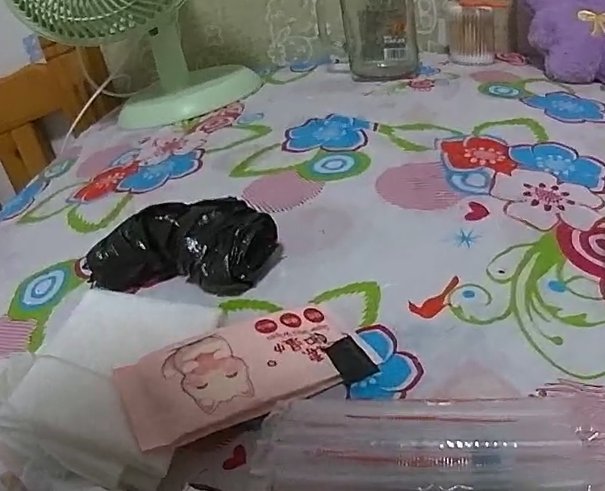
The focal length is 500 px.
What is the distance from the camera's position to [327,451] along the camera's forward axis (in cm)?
13.0

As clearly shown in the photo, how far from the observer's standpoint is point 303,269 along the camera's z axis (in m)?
0.239

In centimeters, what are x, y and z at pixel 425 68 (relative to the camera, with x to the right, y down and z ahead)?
(13.5, -20.7, 53.3)

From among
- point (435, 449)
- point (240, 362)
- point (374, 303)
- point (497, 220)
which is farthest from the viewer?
point (497, 220)

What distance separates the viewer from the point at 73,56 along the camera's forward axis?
0.600 metres

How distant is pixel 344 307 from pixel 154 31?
0.441 meters

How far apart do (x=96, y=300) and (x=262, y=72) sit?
0.489 m

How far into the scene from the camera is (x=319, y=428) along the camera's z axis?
0.450ft

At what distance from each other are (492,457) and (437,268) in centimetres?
11.3

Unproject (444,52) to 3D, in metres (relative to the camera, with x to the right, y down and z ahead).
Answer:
(0.178, -0.259, 0.598)

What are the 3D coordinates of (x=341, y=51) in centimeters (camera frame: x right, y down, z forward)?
(4.9, -26.1, 62.4)

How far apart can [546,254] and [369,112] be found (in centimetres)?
23.6

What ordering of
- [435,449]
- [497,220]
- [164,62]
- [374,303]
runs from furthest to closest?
[164,62] > [497,220] > [374,303] > [435,449]

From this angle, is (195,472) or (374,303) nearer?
(195,472)

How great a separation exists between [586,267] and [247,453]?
174 mm

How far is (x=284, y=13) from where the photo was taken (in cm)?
60.3

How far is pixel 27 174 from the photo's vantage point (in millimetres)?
722

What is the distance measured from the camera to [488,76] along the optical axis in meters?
0.487

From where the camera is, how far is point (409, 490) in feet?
0.385

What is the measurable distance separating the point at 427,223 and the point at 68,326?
0.181 meters

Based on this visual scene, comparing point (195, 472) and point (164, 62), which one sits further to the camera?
point (164, 62)

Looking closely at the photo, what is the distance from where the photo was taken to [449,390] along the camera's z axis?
0.164 metres

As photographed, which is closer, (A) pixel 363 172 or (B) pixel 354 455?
(B) pixel 354 455
